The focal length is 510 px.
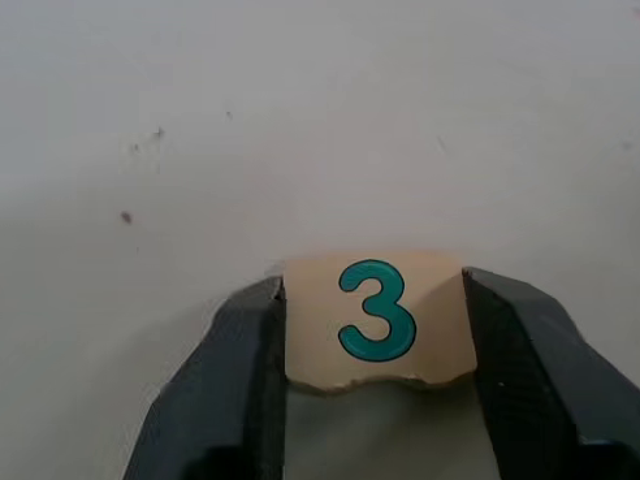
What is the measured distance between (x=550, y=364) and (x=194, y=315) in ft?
0.220

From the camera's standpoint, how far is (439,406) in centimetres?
9.5

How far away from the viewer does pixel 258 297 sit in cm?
8.8

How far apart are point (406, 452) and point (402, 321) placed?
0.023 m

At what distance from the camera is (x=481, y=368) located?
8.8cm

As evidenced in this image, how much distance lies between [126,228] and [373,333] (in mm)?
60

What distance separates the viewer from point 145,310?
10.4 cm

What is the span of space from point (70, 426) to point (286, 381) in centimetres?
3.9

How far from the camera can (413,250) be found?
11.4 centimetres

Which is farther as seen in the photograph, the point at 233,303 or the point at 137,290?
the point at 137,290

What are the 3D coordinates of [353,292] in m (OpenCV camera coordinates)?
(0.006, 0.010, 0.099)

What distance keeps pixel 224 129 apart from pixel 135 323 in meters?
0.055

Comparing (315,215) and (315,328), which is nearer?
(315,328)

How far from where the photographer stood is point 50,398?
9.3 centimetres

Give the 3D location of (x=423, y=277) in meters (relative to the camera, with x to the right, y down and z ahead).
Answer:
(0.020, 0.007, 0.100)

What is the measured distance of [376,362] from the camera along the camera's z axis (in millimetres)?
92

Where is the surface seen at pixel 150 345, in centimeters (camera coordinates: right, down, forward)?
(-3.3, 2.0, 9.9)

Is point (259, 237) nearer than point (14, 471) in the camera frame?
No

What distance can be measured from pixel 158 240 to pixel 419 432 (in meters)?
0.067

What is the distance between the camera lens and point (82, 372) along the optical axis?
0.096 metres

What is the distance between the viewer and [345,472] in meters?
0.088
